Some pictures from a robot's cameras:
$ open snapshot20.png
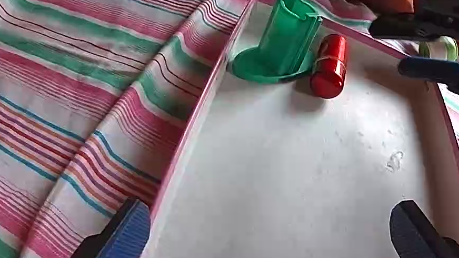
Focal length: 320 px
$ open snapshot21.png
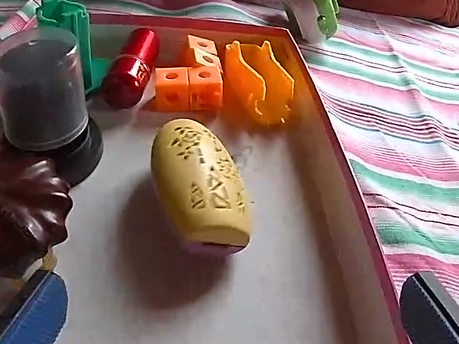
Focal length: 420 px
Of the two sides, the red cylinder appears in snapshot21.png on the left.
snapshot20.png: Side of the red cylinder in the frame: right.
